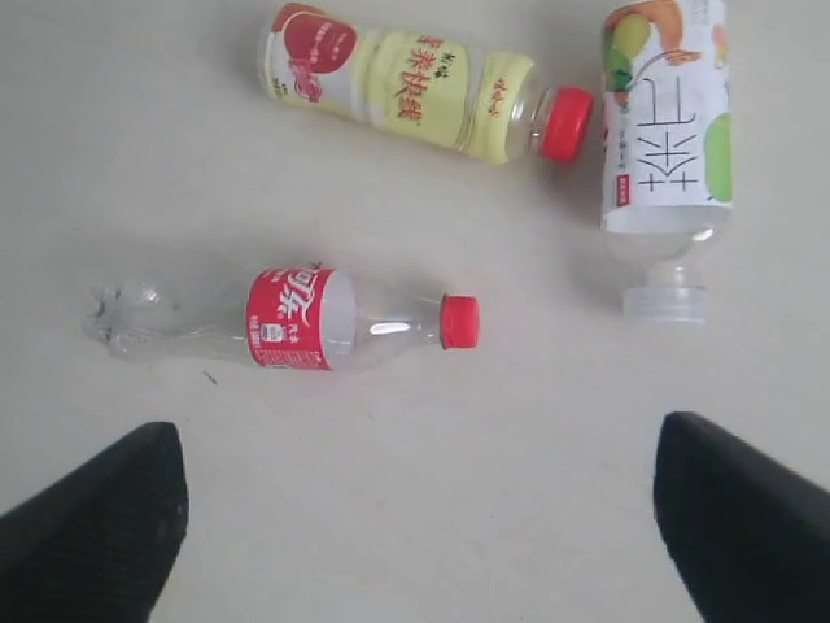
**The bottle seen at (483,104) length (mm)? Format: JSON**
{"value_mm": 199}

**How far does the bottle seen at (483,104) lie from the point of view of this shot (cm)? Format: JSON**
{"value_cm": 34.9}

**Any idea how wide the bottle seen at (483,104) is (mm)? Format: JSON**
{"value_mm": 56}

